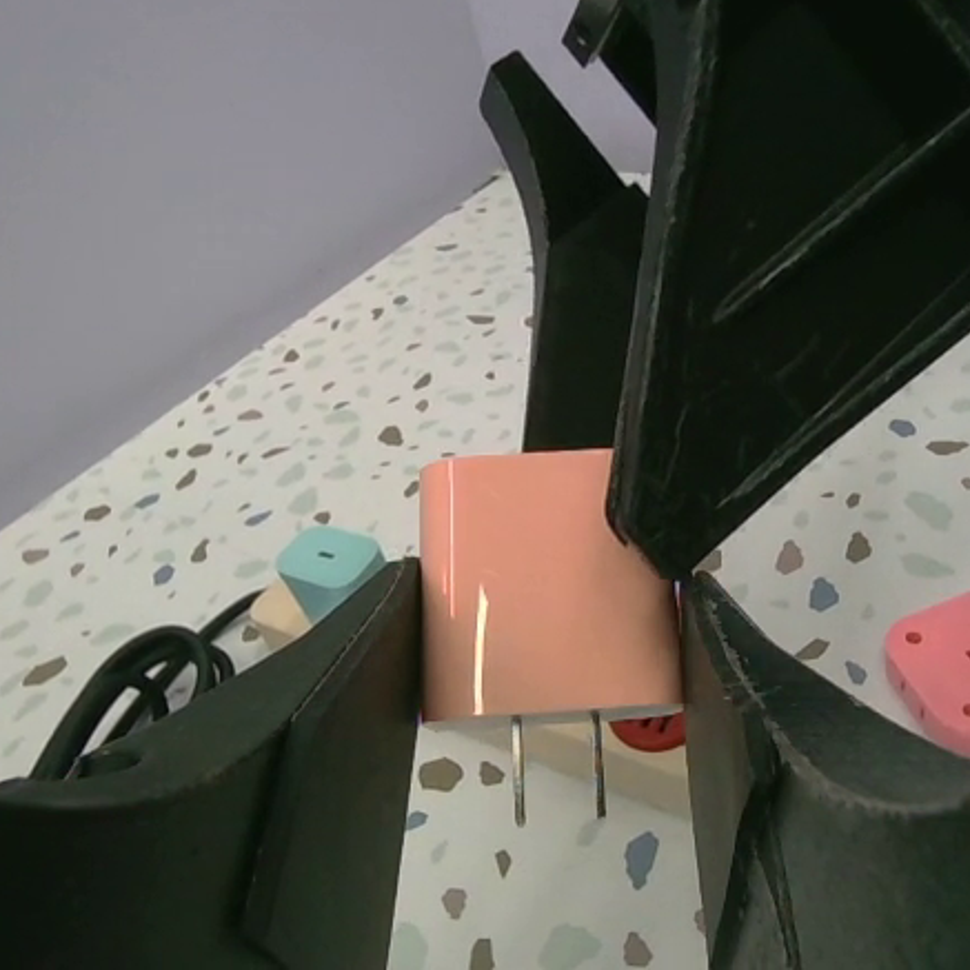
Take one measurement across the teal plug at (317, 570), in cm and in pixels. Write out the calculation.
Real size ≈ 3.2 cm
Opposite edges: (294, 591), (358, 536)
Size in pixels = √((358 - 294)² + (591 - 536)²) = 84 px
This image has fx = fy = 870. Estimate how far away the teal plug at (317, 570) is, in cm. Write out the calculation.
Distance from the camera = focal length × real size / size in pixels = 870 × 3.2 / 84 = 33.1 cm
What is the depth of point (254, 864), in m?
0.068
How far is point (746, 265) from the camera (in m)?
0.124
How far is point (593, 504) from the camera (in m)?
0.138
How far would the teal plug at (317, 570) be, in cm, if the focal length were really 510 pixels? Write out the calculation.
Distance from the camera = focal length × real size / size in pixels = 510 × 3.2 / 84 = 19.4 cm
